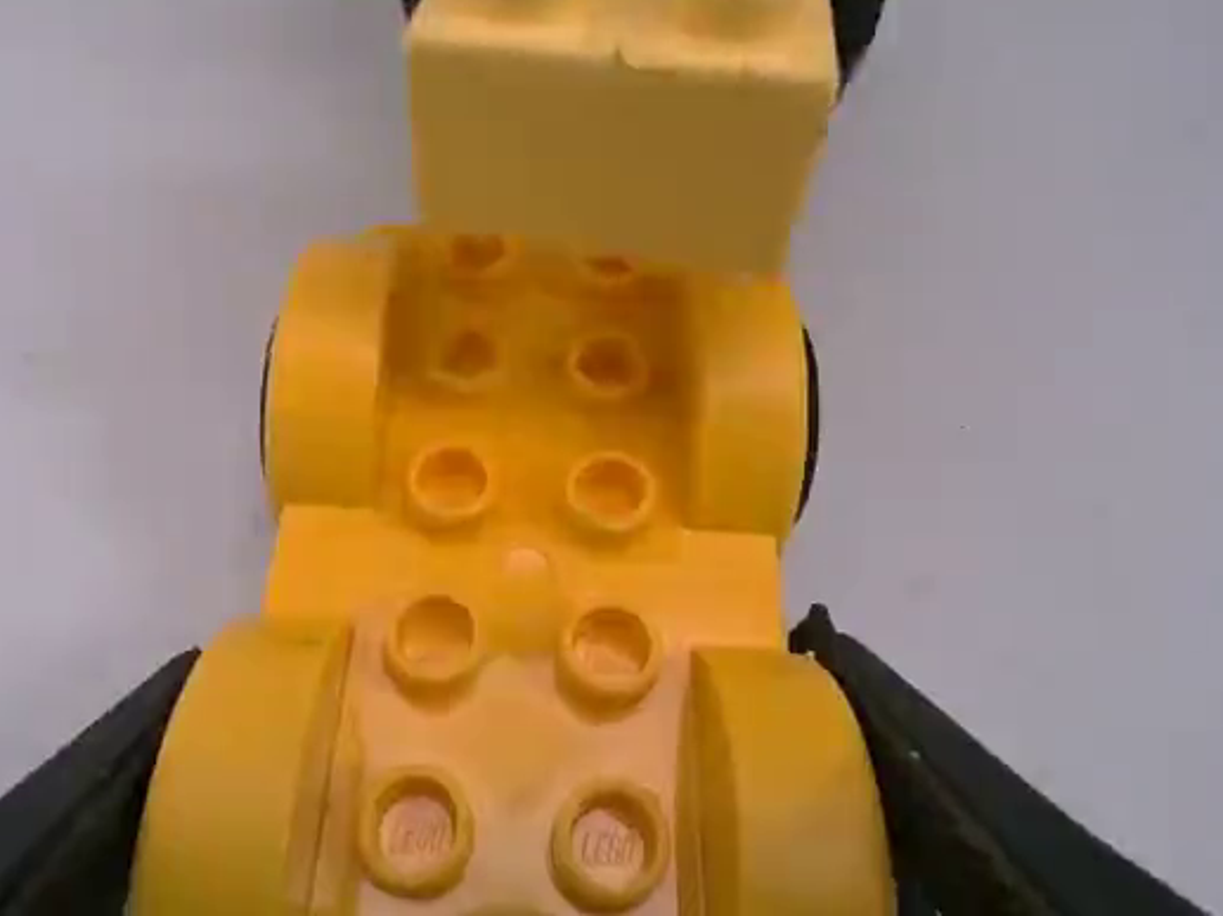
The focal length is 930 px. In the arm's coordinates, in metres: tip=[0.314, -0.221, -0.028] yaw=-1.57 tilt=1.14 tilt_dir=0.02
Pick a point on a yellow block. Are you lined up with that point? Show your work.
Yellow block: pixel (625, 74)
Going straight down, the gripper lands at: (512, 692)
Gap right in the image ≈ 0.010 m
Gap up in the image ≈ 0.025 m
Image right, in the arm's axes = (cos(yaw), sin(yaw)) = (cos(-1.57), sin(-1.57)) = (0.001, -1.000)
Image up, in the arm's axes = (-sin(yaw), cos(yaw)) = (1.000, 0.001)
Move = gap right * image right + gap up * image up = 0.010 * (0.001, -1.000) + 0.025 * (1.000, 0.001) = (0.025, -0.010) m
Goal = tip + move = (0.314, -0.221) + (0.025, -0.010) = (0.339, -0.231) m
Distance to move = sqrt(0.025^2 + (-0.010)^2) = 0.027 m
Lined up (within 0.02 m)? 0.027 >= 0.02, so no
